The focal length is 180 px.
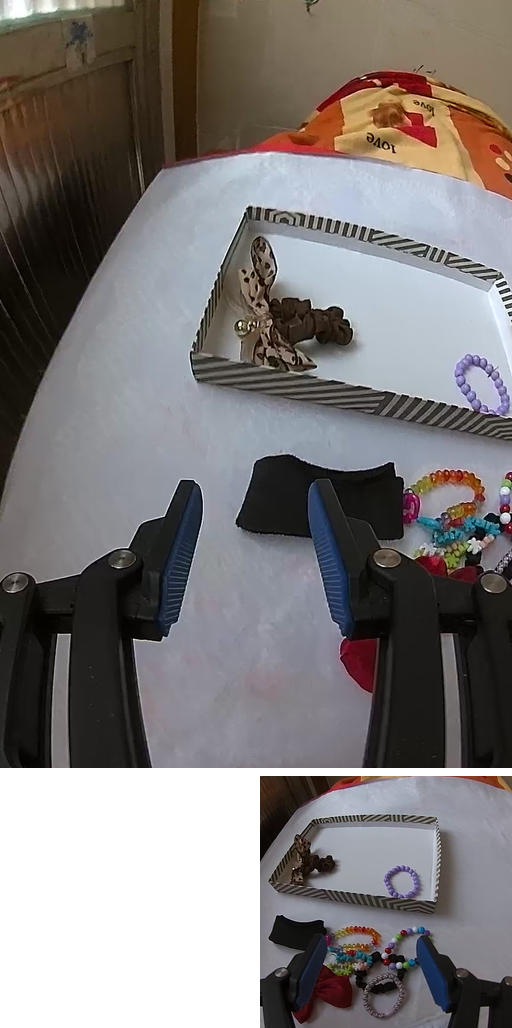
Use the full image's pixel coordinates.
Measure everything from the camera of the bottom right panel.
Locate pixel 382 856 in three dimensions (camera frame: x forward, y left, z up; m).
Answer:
(0.347, 0.006, 0.092)

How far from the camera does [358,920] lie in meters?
0.278

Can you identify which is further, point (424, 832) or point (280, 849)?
point (280, 849)

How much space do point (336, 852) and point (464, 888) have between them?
0.276m

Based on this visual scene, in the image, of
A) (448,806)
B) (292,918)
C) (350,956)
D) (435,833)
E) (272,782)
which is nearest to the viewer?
(350,956)

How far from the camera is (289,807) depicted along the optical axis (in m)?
0.590

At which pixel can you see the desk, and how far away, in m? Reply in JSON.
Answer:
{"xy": [507, 925], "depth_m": 0.241}

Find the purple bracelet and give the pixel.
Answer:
(402,883)

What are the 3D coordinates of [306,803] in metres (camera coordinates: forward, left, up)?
(0.508, 0.278, 0.350)

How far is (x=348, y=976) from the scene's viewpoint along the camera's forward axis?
0.216m

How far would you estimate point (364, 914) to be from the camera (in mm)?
283

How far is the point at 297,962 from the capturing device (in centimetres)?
8.0

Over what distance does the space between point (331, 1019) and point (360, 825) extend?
0.416 metres

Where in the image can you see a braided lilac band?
[385,994]

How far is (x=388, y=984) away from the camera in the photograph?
0.212 metres

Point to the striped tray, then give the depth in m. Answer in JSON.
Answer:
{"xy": [355, 898], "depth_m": 0.276}

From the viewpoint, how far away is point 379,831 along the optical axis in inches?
15.53

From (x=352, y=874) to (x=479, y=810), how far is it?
38.1 cm

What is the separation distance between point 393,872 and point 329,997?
9.16 inches

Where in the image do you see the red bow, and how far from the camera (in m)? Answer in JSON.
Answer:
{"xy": [326, 994], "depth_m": 0.203}

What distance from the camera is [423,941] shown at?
10.9cm

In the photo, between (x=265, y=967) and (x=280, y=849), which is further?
(x=280, y=849)

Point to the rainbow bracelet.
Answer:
(358,935)
